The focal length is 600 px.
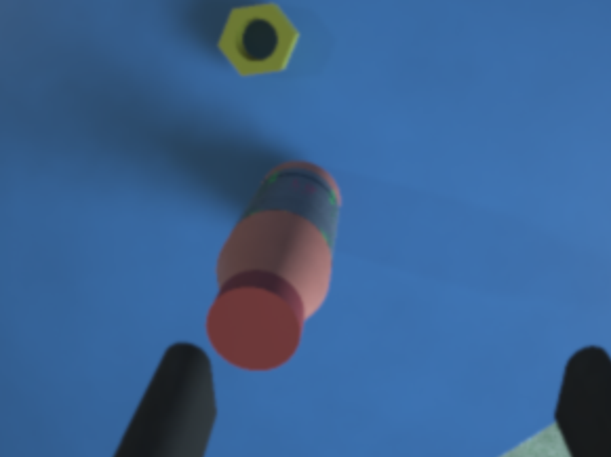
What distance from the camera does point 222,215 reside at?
319 millimetres

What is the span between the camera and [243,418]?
1.193 ft

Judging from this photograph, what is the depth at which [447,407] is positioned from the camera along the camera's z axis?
347mm

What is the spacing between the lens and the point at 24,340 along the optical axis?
362 mm

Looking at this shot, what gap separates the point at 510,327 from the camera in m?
0.325

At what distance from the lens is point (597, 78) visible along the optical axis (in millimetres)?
274

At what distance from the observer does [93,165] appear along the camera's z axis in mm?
316
